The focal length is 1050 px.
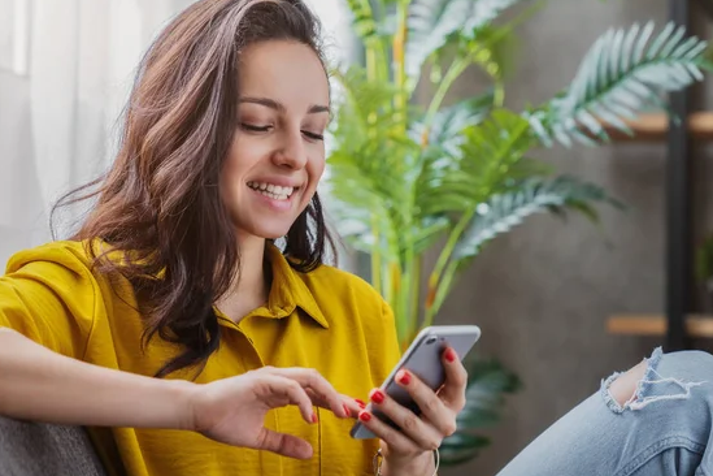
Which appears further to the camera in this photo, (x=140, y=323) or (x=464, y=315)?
(x=464, y=315)

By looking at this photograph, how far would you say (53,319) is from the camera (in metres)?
1.08

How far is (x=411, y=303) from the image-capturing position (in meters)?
2.57

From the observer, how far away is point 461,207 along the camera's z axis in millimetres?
2438

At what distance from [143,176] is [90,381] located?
33 centimetres

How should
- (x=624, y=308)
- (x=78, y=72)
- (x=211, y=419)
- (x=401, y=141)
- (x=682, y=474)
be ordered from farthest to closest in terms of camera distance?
(x=624, y=308) > (x=401, y=141) > (x=78, y=72) > (x=682, y=474) > (x=211, y=419)

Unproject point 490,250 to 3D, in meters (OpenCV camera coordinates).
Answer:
(0.40, 0.04, 3.19)

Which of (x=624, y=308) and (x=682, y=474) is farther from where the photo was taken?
(x=624, y=308)

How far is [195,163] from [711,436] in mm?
649

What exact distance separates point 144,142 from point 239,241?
164 millimetres

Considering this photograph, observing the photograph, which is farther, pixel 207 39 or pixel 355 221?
pixel 355 221

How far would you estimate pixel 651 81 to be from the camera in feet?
7.75

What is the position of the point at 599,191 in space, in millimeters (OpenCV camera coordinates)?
(581, -110, 2524)

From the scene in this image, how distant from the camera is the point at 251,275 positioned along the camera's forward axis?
4.29 feet

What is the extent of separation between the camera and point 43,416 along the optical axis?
97 centimetres

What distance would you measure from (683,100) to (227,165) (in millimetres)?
1843

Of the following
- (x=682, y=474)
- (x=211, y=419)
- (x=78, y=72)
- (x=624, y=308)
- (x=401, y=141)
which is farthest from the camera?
(x=624, y=308)

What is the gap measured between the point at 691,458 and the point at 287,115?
60 centimetres

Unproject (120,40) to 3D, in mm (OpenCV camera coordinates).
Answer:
(-404, -336, 1802)

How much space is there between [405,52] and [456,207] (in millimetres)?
448

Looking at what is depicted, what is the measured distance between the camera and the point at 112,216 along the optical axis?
4.03ft

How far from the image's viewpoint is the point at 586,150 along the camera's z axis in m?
3.12

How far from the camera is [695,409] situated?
120 cm
